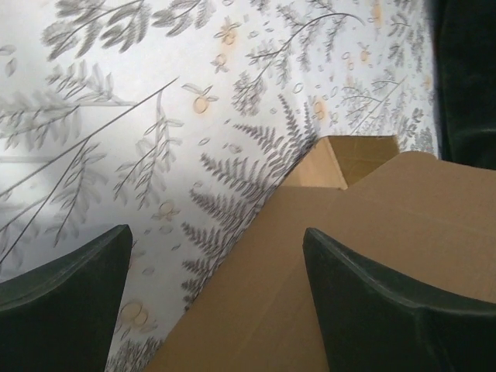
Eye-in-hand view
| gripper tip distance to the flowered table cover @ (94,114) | 7.2cm |
